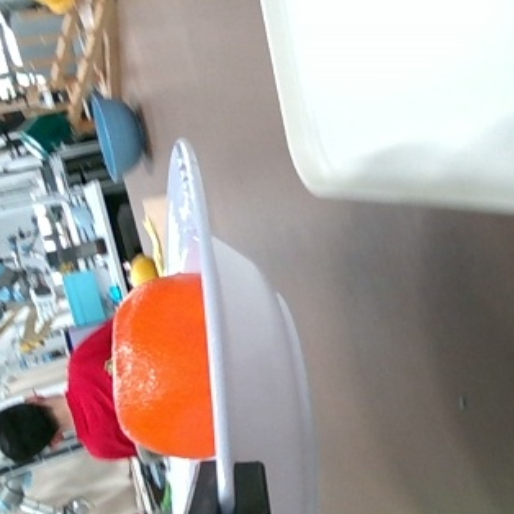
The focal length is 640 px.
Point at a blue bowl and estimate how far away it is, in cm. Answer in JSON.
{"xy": [118, 128], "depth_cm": 95.8}
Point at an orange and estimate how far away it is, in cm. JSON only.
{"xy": [162, 390], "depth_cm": 21.3}
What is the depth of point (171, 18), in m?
0.665
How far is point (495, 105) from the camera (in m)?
0.241
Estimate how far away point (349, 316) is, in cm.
42.7
